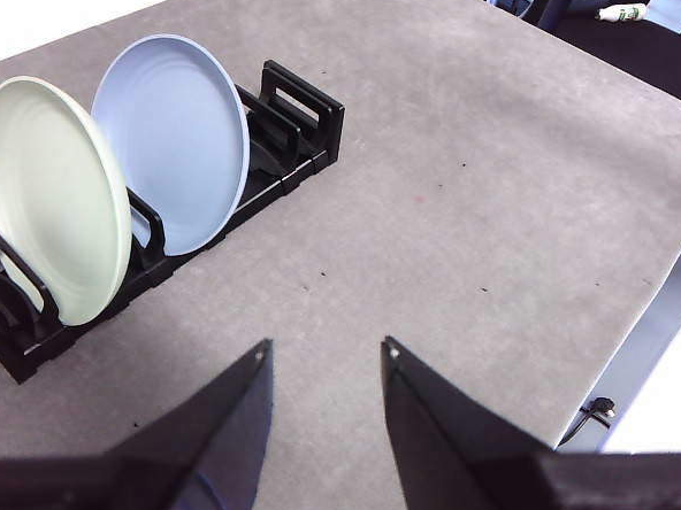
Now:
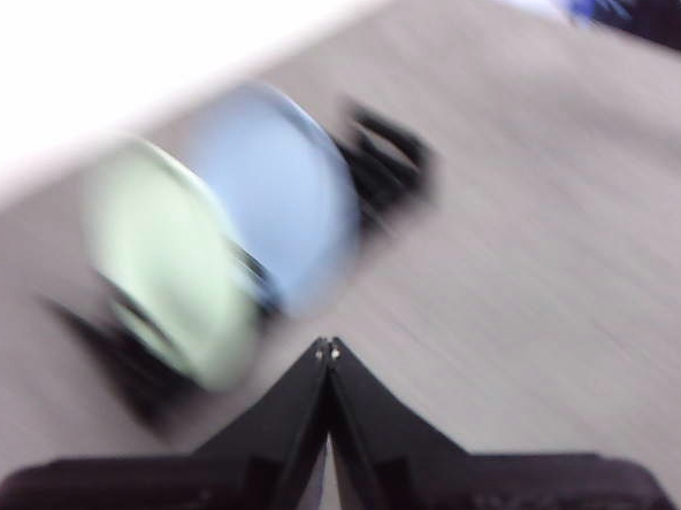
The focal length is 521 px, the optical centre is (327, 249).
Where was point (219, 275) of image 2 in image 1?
[100, 215]
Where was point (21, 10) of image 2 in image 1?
out of view
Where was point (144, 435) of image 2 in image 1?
[11, 386]
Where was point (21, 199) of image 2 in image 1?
out of view
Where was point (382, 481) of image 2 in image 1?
on the gripper
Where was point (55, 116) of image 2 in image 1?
out of view
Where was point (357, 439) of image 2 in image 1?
on the gripper
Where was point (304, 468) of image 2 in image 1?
on the gripper
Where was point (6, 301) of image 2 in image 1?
out of view
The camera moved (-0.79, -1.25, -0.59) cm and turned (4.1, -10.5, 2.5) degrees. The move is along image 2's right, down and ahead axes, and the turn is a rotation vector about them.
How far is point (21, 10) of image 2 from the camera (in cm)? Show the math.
Match in image 1: out of view, so can't triangulate
Depth ≈ 61.6 cm
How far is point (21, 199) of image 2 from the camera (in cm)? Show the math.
Match in image 1: out of view, so can't triangulate
Depth ≈ 69.5 cm
